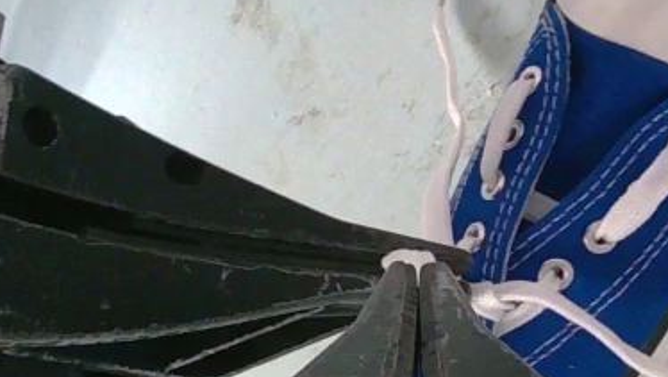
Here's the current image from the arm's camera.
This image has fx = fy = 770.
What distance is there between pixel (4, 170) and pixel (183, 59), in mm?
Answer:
~267 mm
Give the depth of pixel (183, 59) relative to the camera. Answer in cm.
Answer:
~39.8 cm
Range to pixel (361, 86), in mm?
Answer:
~322 mm
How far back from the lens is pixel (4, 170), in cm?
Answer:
~13.9 cm
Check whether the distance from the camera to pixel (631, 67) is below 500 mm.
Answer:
Yes
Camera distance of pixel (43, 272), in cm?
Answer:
~14.2 cm
